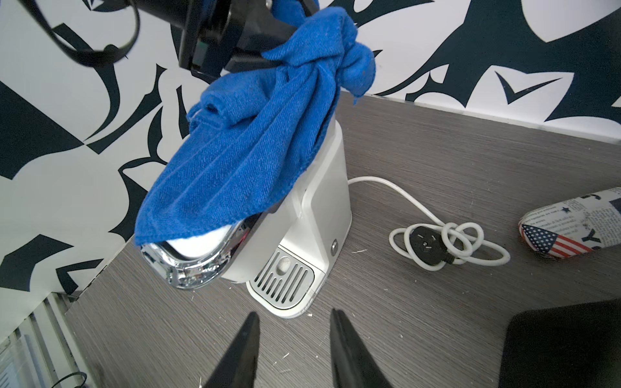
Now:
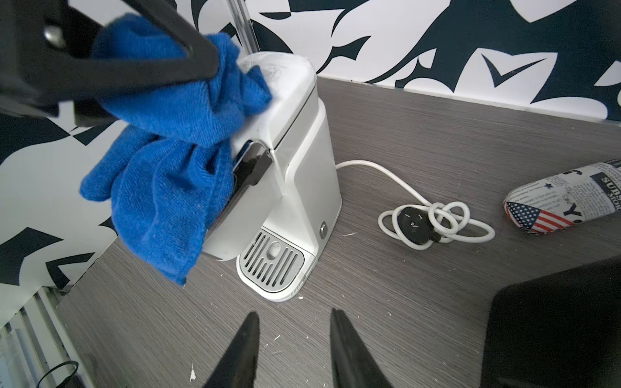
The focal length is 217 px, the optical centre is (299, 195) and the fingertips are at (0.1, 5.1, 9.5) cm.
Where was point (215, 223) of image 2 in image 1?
[236, 254]
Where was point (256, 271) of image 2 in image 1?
[265, 287]
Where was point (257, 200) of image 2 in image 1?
[274, 226]
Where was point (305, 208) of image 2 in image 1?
[318, 227]
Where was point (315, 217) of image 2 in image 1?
[327, 235]
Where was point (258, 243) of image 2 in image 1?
[268, 260]
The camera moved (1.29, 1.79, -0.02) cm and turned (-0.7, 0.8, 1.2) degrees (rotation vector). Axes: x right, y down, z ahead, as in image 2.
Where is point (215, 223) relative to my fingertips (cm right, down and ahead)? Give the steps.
Same point in image 1: (236, 254)
Lens distortion: small, but non-square pixels can throw off triangulation
Estimated depth ≈ 14.8 cm
Right of the camera = (x - centre x) * depth / focal length = (215 - 299) * 14.8 / 217 = -5.7 cm
Down from the camera = (y - centre y) * depth / focal length = (223 - 195) * 14.8 / 217 = 1.9 cm
From the fingertips = (right, down, depth) - fingertips = (-5.7, 1.9, 14.8) - (0.1, 5.1, 9.5) = (-5.8, -3.2, 5.3) cm
If I closed now, would that point be between the fingertips? no
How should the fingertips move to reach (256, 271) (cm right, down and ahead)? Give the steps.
Same point in image 1: (265, 287)
Lens distortion: small, but non-square pixels can throw off triangulation
Estimated depth ≈ 33.1 cm
Right of the camera ≈ -6.6 cm
Down from the camera ≈ 10.8 cm
From the fingertips = (right, down, depth) - fingertips = (-6.6, 10.8, 33.1) - (0.1, 5.1, 9.5) = (-6.7, 5.7, 23.6) cm
If I closed now, would that point be between the fingertips? no
